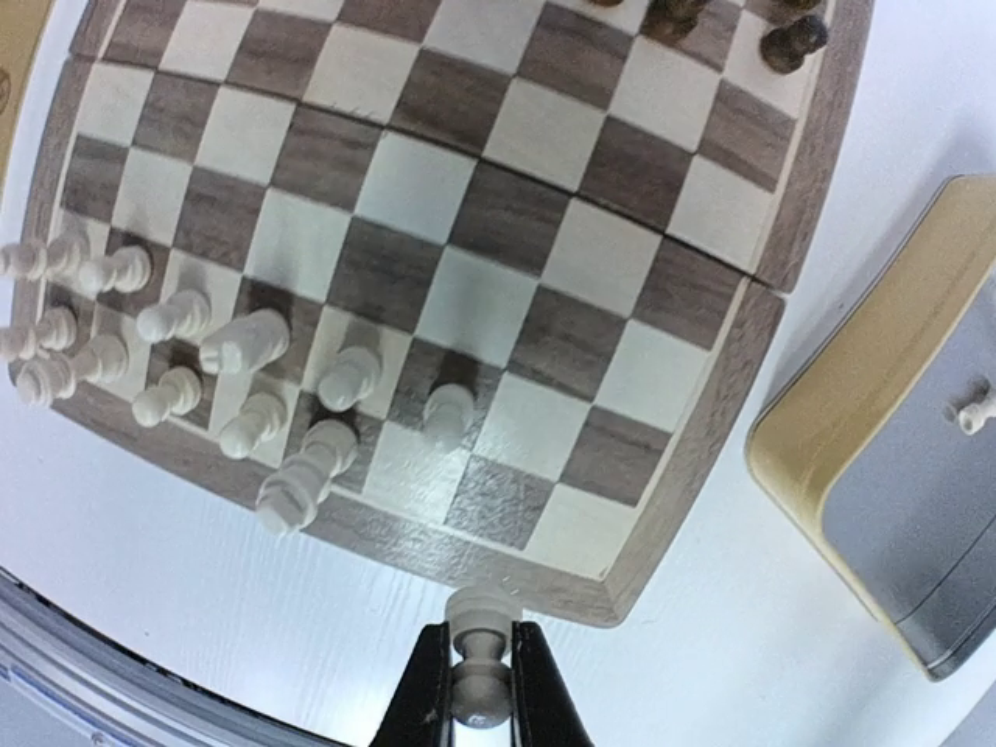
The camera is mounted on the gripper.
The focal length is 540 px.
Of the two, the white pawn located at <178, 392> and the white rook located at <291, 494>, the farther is the white pawn.
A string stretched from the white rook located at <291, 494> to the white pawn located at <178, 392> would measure 7 cm.
